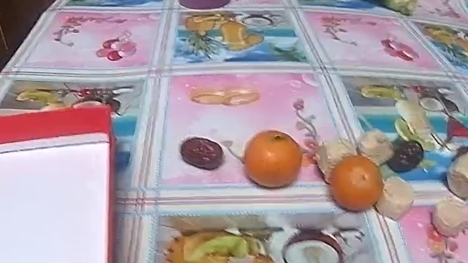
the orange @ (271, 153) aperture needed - 3.6 cm
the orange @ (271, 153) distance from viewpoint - 23.6 cm
